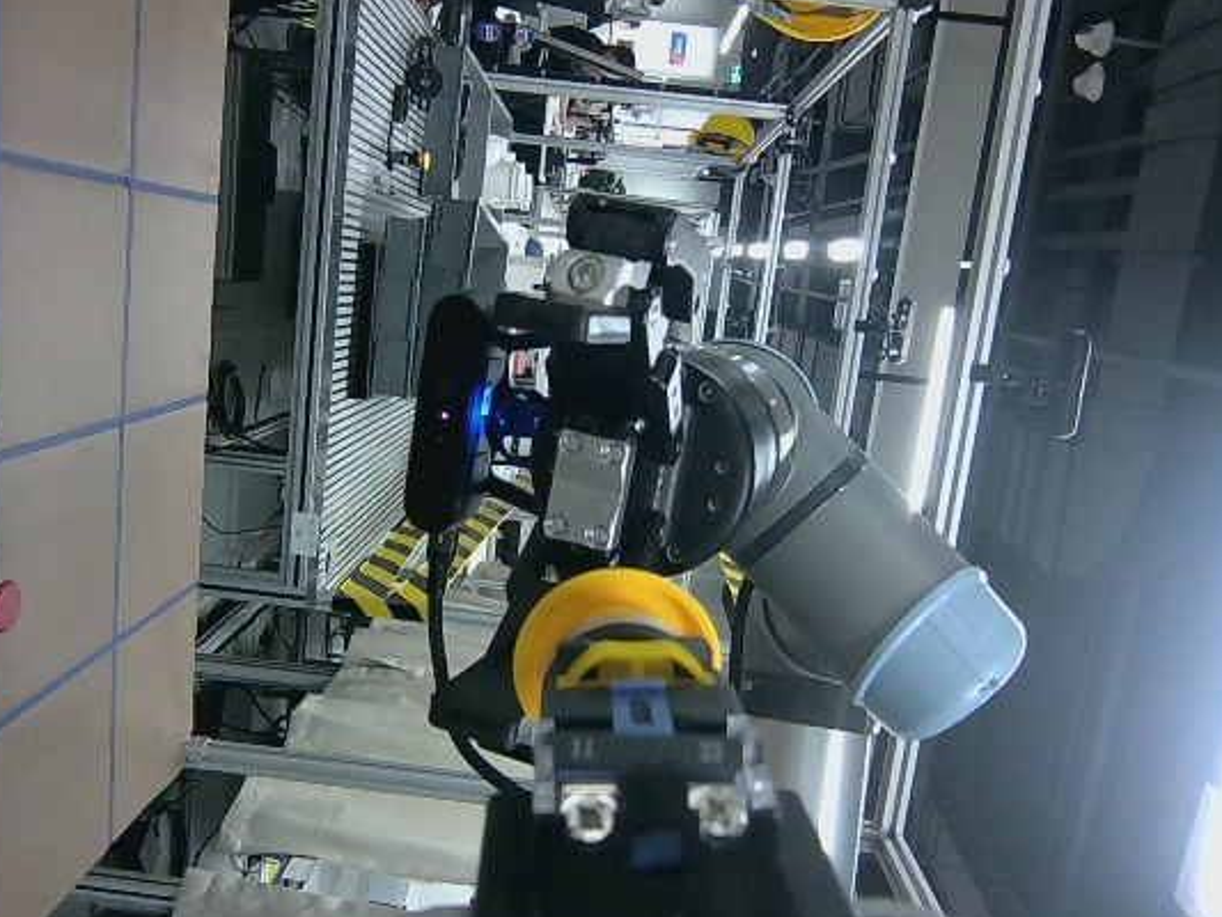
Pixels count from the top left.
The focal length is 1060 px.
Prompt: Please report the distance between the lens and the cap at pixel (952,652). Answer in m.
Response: Looks like 0.434 meters.

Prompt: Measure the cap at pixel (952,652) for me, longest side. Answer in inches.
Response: Probably 2.9 inches.

